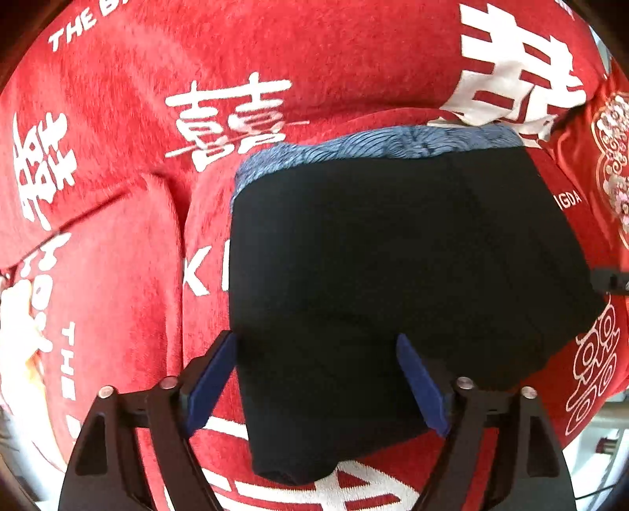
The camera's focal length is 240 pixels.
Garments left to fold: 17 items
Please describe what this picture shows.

A folded black garment with a blue patterned band lies on red fabric printed with white characters, with two dark gripper fingers with blue pads in the foreground.

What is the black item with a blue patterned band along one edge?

It is a folded dark garment, which appears to be a pair of pants.

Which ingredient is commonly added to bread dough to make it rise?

Yeast

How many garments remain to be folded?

17 items

Is the surface at (150, 340) set back farther from the camera than the surface at (197, 396)?

yes

How far is the black pants @ (393, 275) to the blue patterned waistband @ (373, 147)?

8.7 centimeters

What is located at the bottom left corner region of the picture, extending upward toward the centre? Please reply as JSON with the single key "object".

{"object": "black gripper finger with a blue pad"}

Need to know the nearer one: the black pants @ (393, 275) or the blue patterned waistband @ (373, 147).

the black pants

